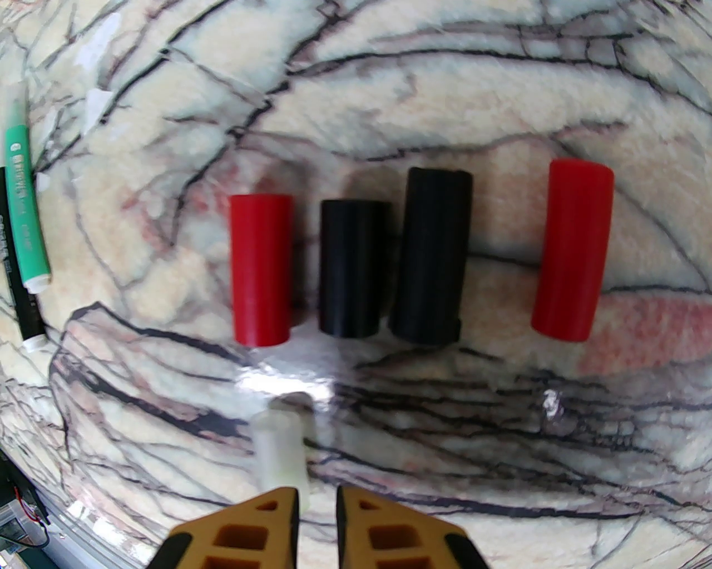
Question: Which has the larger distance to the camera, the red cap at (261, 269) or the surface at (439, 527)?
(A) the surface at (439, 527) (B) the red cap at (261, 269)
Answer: (B)

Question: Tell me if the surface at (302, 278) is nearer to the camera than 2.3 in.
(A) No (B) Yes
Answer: (A)

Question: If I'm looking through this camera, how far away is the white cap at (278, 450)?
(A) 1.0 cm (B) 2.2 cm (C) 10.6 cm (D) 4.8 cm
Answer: (C)

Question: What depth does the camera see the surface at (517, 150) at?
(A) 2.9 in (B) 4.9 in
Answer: (A)

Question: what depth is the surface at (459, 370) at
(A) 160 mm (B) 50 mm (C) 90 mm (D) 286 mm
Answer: (C)

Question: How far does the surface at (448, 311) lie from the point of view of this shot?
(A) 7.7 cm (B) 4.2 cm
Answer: (A)

